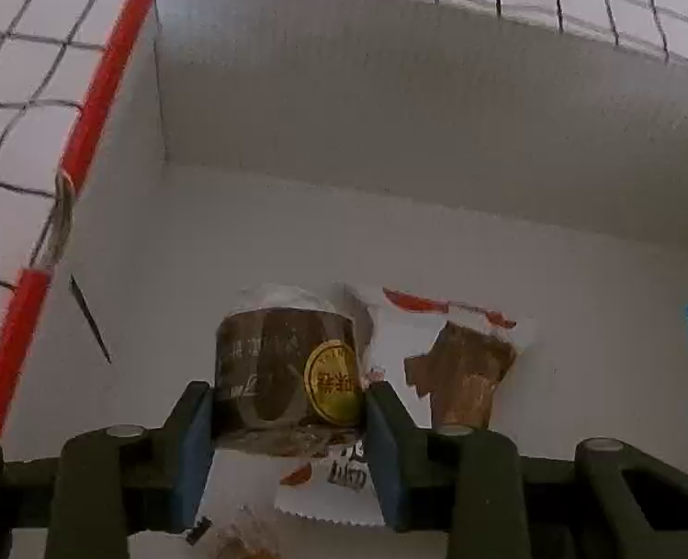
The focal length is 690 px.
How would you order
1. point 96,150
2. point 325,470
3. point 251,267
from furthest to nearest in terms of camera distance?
point 251,267 → point 325,470 → point 96,150

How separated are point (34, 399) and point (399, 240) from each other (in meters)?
0.167

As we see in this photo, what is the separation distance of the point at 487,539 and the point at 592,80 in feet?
0.636

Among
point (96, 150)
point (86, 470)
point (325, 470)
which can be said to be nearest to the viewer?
point (86, 470)

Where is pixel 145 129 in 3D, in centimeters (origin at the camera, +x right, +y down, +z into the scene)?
(-7.0, -5.3, 23.4)

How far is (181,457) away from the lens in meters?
0.097

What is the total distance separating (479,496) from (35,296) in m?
0.115

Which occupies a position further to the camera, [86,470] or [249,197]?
[249,197]

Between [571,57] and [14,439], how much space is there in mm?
205

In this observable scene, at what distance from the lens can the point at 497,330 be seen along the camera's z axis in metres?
0.255

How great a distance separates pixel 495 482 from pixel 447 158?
0.198m

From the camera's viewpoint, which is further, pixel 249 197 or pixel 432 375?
pixel 249 197

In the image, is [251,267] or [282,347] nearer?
[282,347]

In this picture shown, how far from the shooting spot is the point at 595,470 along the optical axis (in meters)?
0.086

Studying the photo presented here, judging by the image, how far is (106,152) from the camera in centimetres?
18.6

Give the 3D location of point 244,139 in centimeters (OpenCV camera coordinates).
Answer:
(-3.9, -5.6, 26.8)

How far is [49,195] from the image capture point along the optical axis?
0.270 metres

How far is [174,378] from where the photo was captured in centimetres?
24.7

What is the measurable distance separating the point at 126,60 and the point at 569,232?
202 mm

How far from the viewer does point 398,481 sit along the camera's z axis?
9.8 cm

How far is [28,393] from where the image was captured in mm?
151

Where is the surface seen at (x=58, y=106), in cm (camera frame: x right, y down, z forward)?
(-13.1, -7.9, 29.1)

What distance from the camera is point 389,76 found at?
23.3 cm
